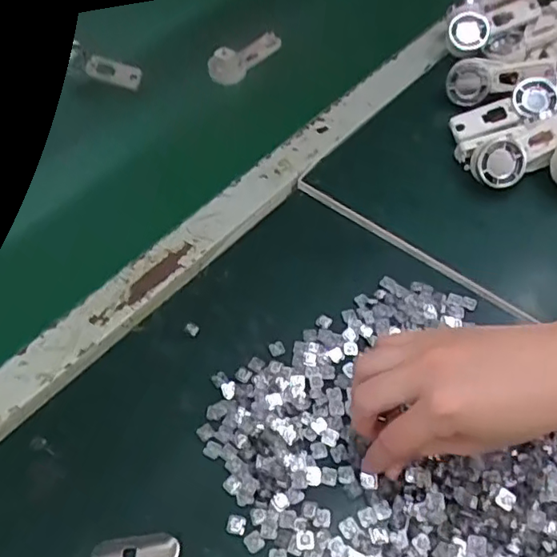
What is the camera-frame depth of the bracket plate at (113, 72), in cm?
61.0
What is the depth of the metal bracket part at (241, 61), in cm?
63.3
